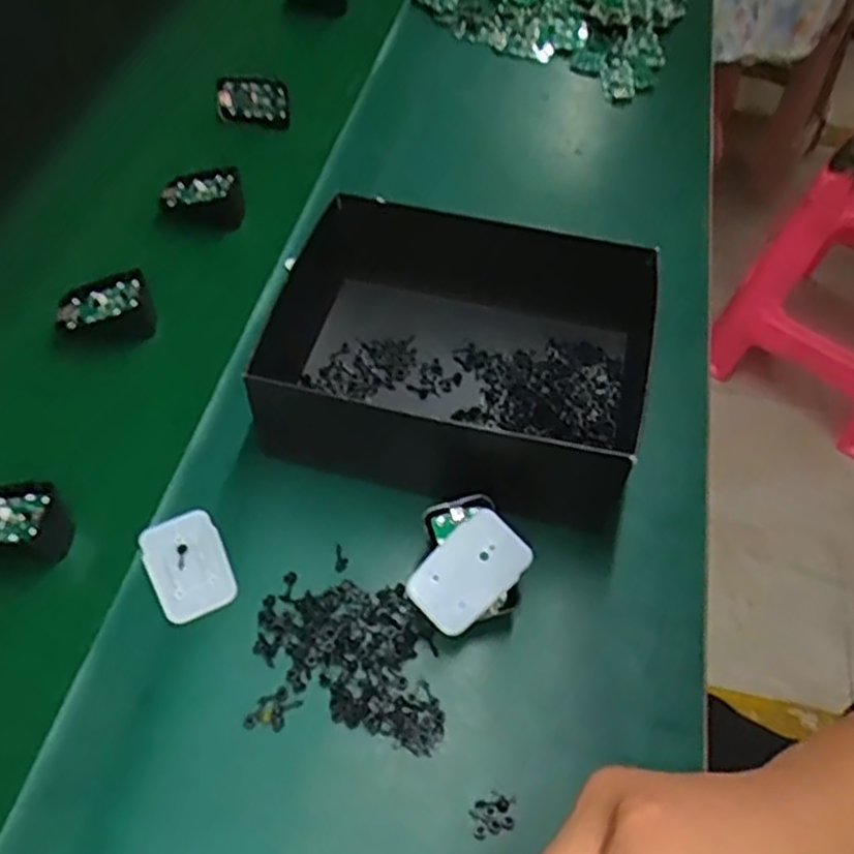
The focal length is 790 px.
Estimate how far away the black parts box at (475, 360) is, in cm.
53.2
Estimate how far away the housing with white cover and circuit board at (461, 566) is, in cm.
45.9
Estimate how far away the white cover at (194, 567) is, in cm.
47.5
